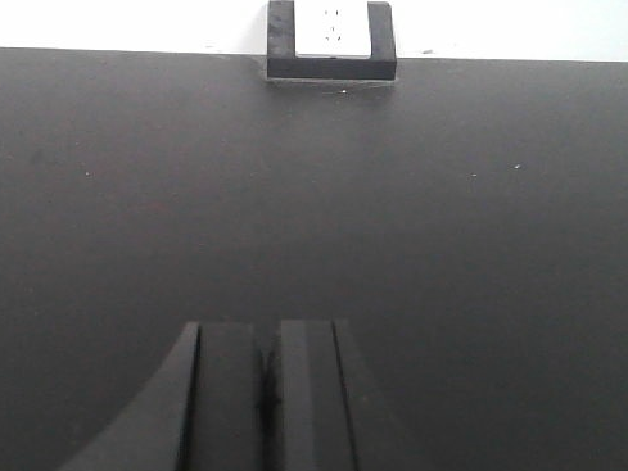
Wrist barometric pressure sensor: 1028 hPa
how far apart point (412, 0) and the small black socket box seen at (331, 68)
approx 14.7 centimetres
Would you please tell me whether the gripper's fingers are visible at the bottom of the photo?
Yes, they are visible.
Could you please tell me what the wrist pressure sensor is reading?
The wrist barometric pressure sensor is reading 1028 hPa.
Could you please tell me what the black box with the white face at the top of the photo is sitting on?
It is sitting at the far edge of the dark, flat surface.
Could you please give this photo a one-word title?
Tabletop
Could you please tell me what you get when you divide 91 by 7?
Dividing 91 by 7 gives 13.
